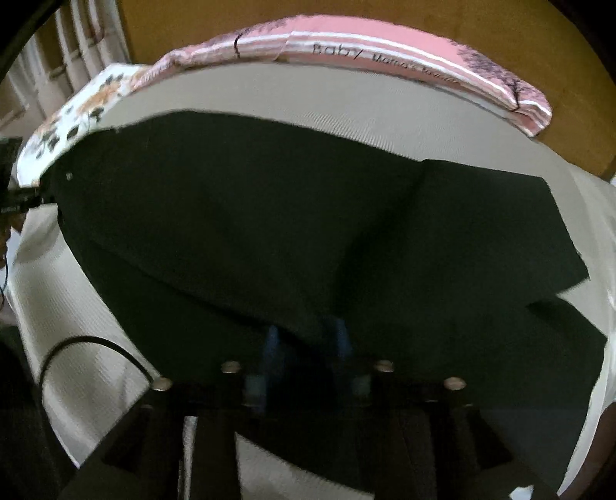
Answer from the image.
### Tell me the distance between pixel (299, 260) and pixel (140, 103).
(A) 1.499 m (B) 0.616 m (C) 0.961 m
(B)

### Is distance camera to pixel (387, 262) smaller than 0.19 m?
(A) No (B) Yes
(B)

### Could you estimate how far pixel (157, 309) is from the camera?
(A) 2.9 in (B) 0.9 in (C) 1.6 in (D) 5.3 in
(D)

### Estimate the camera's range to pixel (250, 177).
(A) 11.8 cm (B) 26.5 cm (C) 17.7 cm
(C)

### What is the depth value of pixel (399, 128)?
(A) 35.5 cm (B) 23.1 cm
(B)

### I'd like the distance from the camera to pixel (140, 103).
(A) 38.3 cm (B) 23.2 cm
(A)

